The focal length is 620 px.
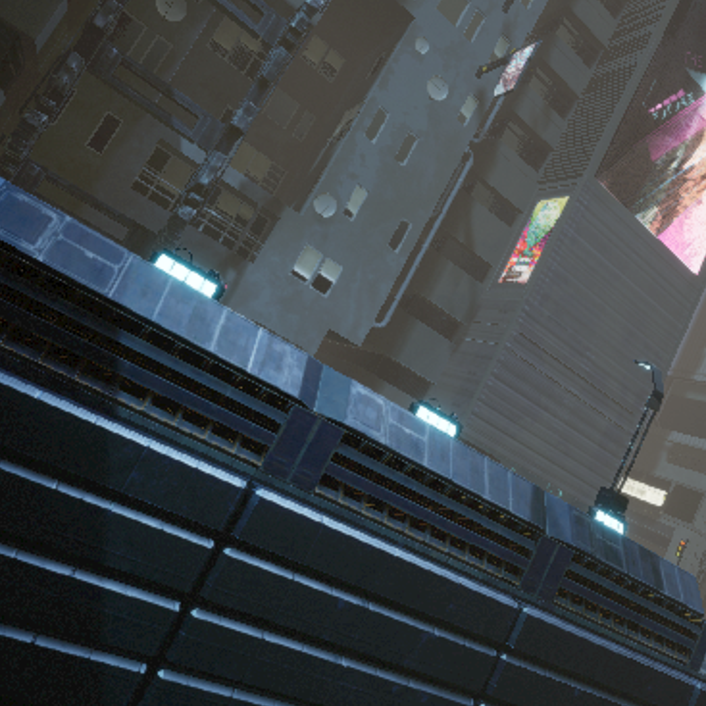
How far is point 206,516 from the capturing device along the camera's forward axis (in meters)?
9.02

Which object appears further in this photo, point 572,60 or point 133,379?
point 572,60

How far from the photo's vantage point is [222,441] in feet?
31.0

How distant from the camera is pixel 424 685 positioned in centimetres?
1104

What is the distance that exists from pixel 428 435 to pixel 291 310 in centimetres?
1191

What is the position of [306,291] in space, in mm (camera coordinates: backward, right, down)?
(-22566, -1654, -2294)

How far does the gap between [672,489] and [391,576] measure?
43652mm

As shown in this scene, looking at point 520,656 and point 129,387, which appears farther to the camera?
point 520,656

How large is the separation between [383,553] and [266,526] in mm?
2143

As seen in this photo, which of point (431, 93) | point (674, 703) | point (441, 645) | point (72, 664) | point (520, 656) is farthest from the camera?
point (431, 93)

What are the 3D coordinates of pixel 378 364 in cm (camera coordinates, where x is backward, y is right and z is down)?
(-2659, 113, 45)

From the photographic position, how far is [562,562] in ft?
41.4

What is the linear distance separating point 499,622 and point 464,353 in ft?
52.2

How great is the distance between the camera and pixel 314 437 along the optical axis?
10.0m

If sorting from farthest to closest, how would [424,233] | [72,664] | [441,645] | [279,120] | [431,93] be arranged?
[424,233], [279,120], [431,93], [441,645], [72,664]

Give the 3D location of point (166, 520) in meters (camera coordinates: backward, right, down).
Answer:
(-8.97, -2.63, 2.36)

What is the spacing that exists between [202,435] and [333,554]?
2827mm

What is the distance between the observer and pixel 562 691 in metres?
12.4

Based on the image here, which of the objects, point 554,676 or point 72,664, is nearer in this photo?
point 72,664

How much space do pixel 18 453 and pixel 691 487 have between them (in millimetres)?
48180

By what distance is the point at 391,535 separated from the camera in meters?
10.8

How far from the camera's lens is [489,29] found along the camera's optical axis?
24.4 m

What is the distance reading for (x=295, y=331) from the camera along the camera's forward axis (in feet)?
74.1
